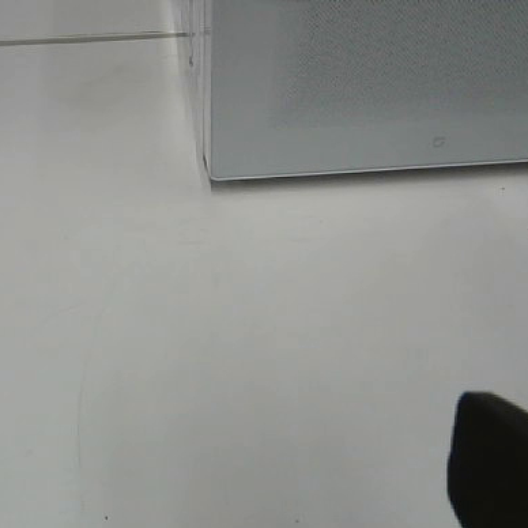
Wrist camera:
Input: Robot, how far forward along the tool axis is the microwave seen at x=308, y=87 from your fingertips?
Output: ~38 centimetres
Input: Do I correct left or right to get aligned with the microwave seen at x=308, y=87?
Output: right
